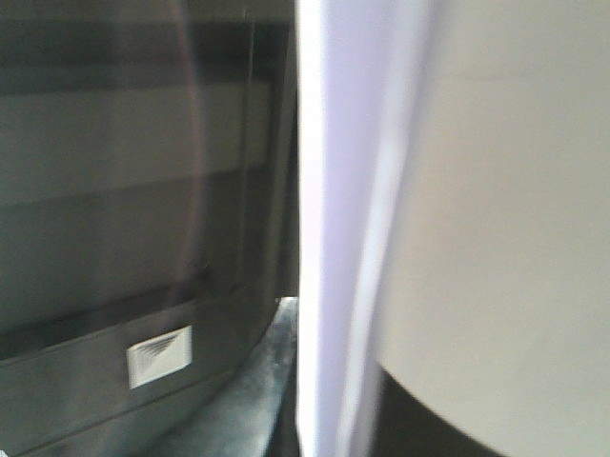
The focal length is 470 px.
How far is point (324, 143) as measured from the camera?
0.344m

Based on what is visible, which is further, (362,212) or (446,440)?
(362,212)

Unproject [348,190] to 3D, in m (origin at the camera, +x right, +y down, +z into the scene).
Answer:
(0.019, -0.010, 0.204)

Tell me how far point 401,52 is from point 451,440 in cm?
23.5

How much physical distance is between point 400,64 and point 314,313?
0.208 metres

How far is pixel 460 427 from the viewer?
0.408m

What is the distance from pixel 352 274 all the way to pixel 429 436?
14.1 centimetres

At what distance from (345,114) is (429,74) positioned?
2.56 inches

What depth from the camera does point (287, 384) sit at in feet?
0.254

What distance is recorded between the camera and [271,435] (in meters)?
0.062

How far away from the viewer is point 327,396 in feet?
0.254

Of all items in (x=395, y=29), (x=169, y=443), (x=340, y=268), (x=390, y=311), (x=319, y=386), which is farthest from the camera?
(x=390, y=311)

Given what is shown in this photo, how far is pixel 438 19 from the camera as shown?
0.742ft

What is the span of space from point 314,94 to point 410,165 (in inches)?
4.76

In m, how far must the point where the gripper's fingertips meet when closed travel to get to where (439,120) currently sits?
0.240

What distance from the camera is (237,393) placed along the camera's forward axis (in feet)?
0.243

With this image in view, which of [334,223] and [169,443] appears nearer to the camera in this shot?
[169,443]

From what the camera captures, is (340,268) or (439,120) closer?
(340,268)

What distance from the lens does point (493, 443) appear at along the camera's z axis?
42.1 cm

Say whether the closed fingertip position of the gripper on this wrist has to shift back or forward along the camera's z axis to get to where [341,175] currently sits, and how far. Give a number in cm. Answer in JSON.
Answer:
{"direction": "forward", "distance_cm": 10.0}

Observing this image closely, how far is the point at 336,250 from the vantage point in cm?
20.6

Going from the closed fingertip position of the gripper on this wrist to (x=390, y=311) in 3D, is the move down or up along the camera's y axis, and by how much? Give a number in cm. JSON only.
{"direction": "down", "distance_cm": 5.8}

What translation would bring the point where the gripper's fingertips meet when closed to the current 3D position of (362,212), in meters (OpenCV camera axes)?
(0.027, -0.030, 0.096)

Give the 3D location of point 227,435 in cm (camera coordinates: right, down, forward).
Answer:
(-1.0, 2.9, 6.2)

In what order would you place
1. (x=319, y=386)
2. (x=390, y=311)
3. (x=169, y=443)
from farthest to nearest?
1. (x=390, y=311)
2. (x=319, y=386)
3. (x=169, y=443)

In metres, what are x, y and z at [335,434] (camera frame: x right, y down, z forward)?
(0.004, 0.030, 0.064)

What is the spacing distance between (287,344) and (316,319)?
0.013m
